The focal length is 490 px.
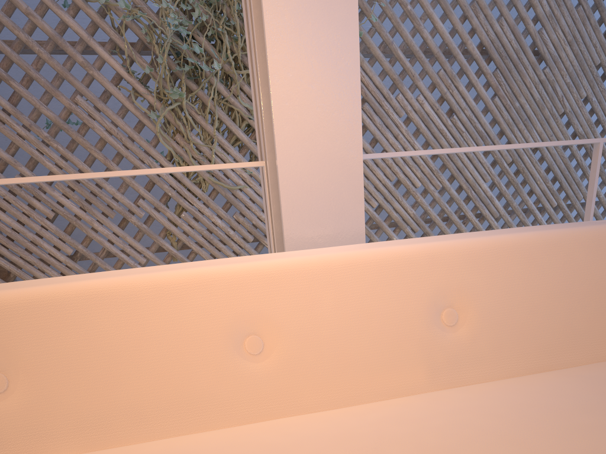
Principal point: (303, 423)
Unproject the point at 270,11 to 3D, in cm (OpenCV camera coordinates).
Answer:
(-5, -61, 72)

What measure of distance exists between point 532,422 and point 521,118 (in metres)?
2.92

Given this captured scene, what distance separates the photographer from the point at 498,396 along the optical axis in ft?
1.57

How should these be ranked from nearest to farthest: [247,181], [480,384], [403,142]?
[480,384]
[247,181]
[403,142]

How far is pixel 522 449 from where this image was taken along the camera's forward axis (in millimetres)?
370

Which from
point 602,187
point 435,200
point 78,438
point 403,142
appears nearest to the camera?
point 78,438

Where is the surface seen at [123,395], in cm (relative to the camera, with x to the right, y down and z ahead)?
(-17, -3, 47)

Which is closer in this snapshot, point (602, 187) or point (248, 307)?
point (248, 307)

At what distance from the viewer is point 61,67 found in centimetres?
187

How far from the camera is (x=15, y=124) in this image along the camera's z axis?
1.88 m

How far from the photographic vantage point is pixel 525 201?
281cm

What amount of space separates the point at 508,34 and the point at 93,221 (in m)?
2.24

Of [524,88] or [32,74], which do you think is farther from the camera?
[524,88]

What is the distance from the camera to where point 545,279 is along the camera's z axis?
0.56 metres

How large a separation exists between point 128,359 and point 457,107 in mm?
2697

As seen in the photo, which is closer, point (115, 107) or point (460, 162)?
point (460, 162)

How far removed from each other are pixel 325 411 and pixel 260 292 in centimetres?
14

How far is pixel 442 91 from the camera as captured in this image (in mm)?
2422

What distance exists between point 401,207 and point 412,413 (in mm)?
2411

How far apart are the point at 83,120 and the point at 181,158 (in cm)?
39

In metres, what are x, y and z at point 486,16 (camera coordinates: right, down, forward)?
(0.90, -1.98, 2.38)

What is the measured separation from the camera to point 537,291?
559 millimetres

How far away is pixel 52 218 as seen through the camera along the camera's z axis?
2.07 metres
